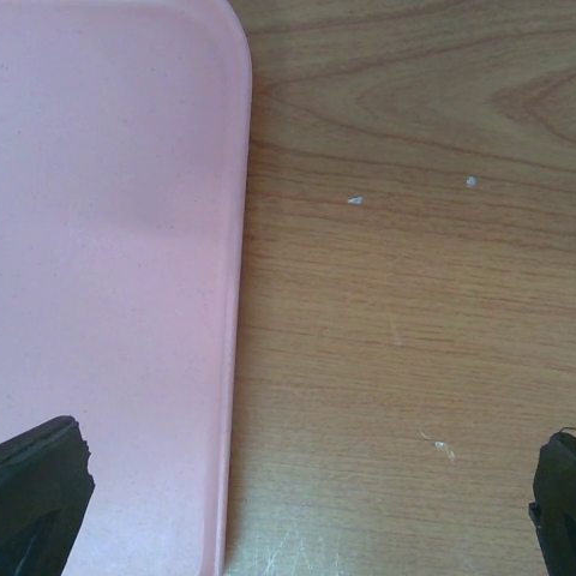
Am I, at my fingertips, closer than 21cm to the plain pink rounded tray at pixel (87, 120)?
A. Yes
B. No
A.
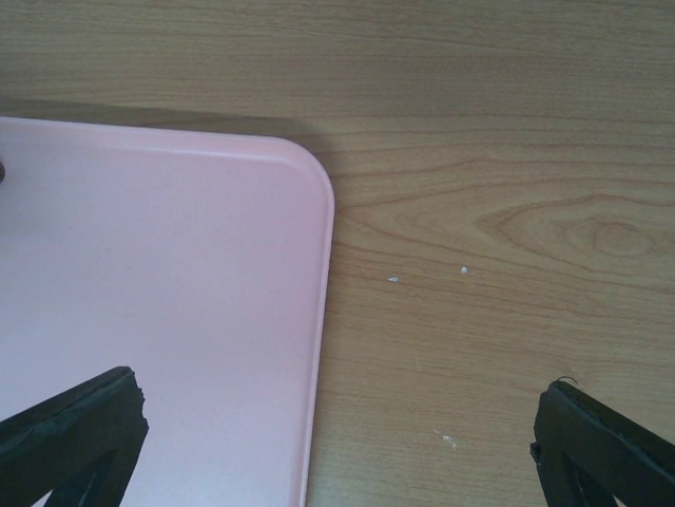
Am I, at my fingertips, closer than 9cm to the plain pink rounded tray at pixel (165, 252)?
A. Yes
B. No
B.
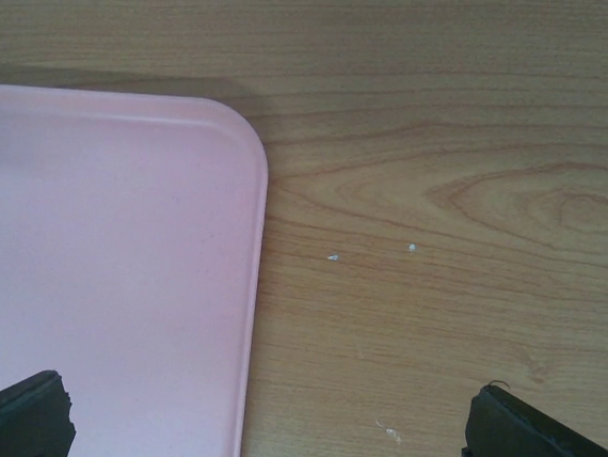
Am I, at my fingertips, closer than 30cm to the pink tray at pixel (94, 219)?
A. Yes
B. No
A.
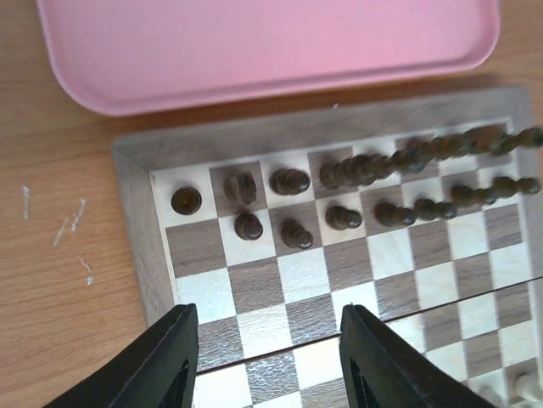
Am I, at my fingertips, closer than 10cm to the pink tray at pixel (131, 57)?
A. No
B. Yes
A.
